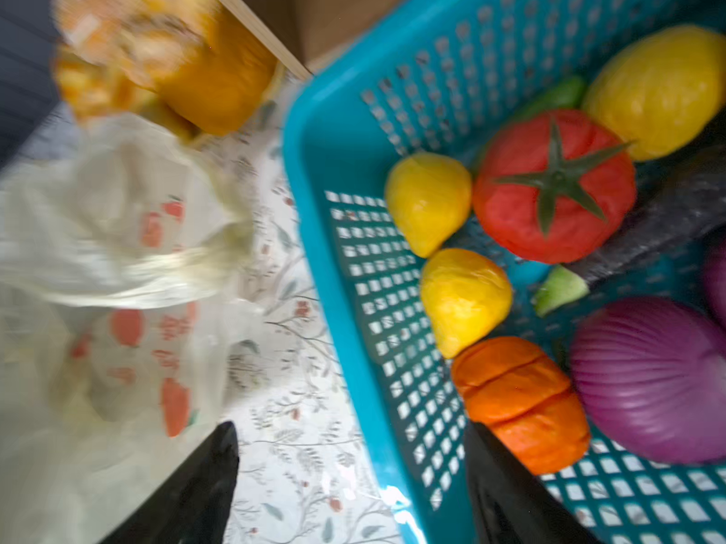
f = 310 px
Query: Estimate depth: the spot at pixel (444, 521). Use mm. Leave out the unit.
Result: 156
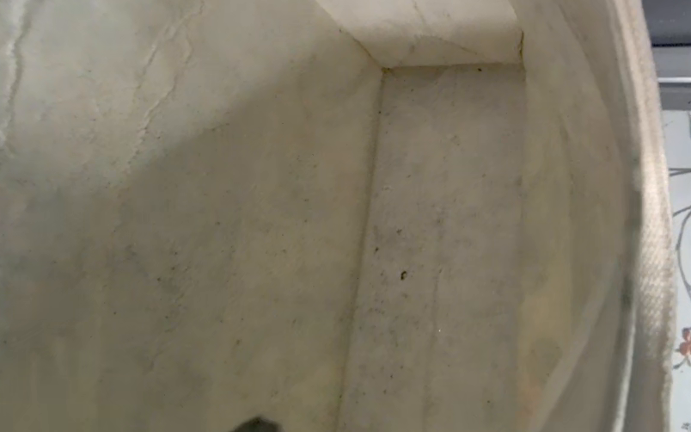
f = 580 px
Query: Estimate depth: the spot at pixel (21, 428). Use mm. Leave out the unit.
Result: 231
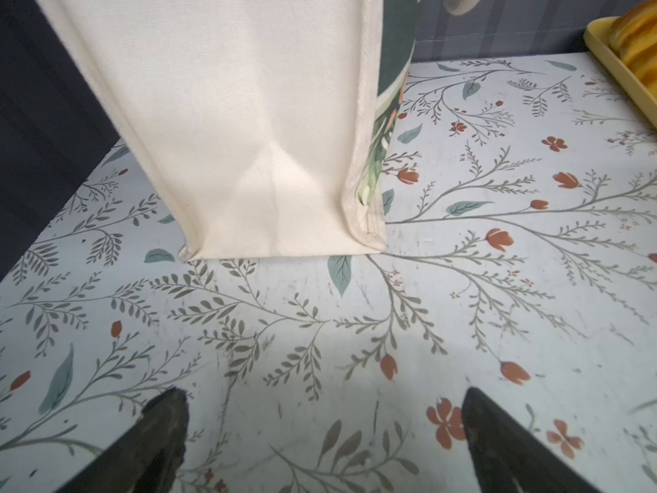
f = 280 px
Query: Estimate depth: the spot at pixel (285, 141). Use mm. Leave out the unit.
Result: 127
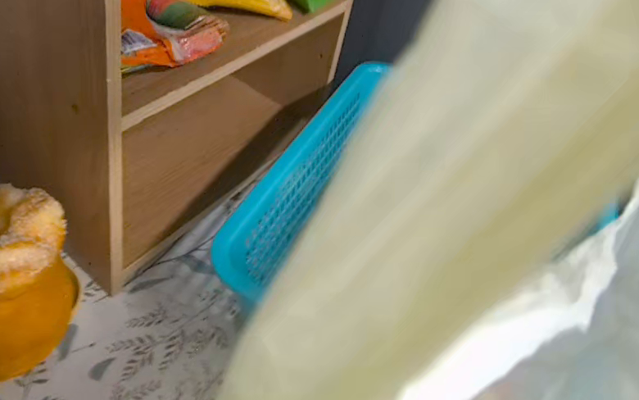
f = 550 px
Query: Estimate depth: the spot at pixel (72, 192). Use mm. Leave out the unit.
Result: 417
